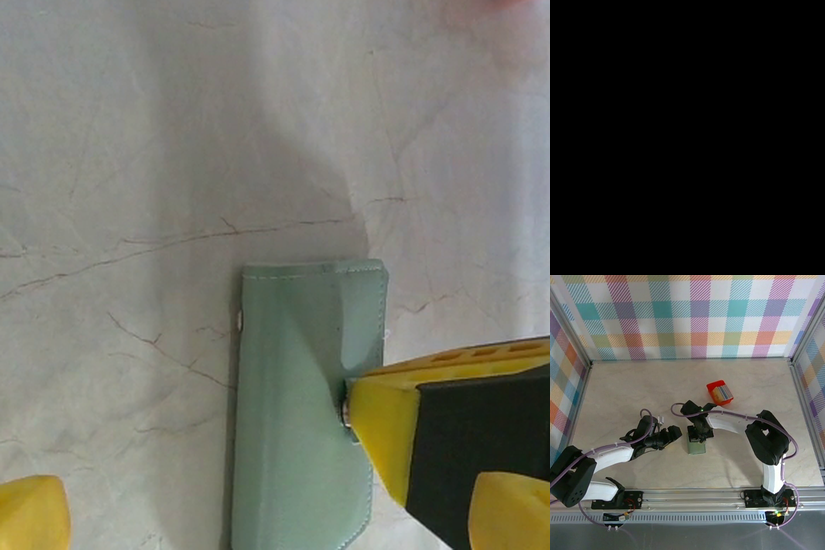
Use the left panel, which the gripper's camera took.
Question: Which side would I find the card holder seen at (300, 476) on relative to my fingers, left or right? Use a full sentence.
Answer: In this image, the card holder seen at (300, 476) sits on the gripper's right.

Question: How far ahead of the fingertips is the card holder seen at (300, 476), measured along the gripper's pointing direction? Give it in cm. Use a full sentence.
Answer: The along-axis distance from the fingertips to the card holder seen at (300, 476) works out to 6.1 centimeters.

